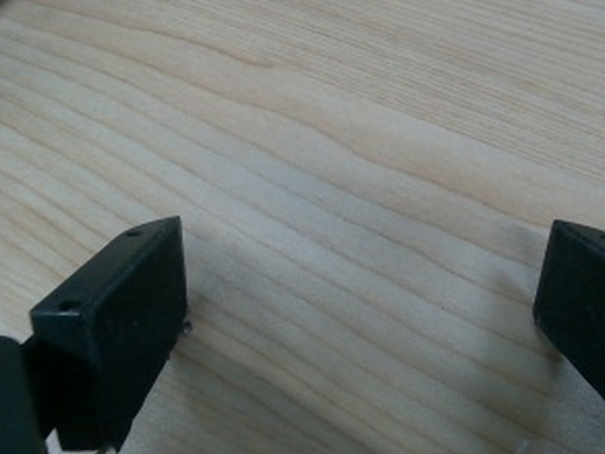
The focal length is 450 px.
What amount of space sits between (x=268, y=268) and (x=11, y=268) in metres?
0.062

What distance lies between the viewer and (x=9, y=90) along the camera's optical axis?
0.449 ft

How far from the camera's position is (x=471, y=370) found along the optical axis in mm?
96

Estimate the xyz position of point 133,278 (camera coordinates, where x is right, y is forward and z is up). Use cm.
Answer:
(-2.4, 6.6, -0.8)

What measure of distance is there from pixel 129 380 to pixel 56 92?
106mm

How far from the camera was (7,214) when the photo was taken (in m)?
0.117

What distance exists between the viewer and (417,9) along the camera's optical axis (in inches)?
5.88

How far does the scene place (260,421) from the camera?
9.3cm

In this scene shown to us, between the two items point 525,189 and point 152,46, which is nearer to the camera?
point 525,189

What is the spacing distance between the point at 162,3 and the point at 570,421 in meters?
0.168

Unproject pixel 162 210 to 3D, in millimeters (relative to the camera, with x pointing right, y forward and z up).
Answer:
(-36, 116, 4)

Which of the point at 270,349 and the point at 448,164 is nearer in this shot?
the point at 270,349

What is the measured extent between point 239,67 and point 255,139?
0.095ft

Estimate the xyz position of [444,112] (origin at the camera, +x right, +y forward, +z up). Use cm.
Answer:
(4.1, 12.9, 3.3)

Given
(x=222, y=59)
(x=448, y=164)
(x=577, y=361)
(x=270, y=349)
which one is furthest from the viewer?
(x=222, y=59)

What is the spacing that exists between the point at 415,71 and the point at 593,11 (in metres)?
0.069

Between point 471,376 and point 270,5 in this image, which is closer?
point 471,376

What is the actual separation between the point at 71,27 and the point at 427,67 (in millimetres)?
116

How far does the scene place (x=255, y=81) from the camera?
0.447 feet

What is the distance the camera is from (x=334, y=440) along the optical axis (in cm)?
9.1

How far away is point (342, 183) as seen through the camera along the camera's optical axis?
0.389 ft

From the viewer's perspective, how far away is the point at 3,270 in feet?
0.359

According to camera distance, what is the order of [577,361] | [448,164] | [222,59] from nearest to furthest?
1. [577,361]
2. [448,164]
3. [222,59]
